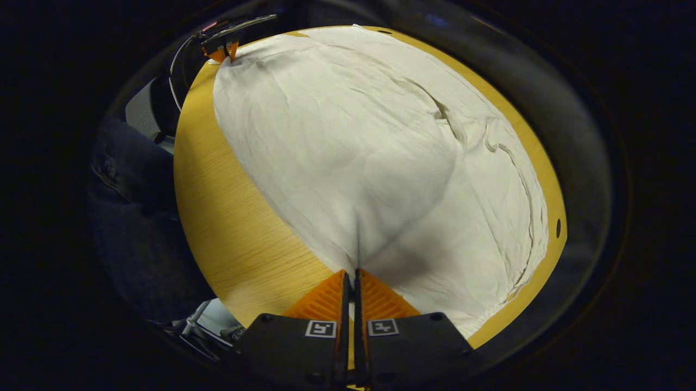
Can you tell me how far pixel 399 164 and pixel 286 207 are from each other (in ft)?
0.393

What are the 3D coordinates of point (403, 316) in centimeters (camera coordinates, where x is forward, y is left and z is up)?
(7.4, -3.0, -7.5)

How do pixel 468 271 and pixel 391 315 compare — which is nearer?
pixel 391 315

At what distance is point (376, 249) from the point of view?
155 mm

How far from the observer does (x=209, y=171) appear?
0.521ft

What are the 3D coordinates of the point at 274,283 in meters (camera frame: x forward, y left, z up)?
(0.149, 0.077, -0.099)

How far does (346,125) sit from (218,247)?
21.1 centimetres

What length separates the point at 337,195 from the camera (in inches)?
6.28

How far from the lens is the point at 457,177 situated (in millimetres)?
176

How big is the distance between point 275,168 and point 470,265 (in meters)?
0.252

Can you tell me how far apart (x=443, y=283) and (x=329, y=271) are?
0.128 meters

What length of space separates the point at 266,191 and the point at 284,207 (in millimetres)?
26

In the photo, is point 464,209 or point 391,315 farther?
point 464,209

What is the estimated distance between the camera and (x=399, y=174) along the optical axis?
163 mm

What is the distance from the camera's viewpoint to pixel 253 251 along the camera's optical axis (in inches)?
6.00

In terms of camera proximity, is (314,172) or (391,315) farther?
(314,172)

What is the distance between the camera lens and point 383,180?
0.162 meters

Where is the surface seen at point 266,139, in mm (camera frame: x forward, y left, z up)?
(164, 90, 74)

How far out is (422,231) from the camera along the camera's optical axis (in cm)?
16.1

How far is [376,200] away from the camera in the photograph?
16.0cm

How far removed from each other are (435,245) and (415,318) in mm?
111
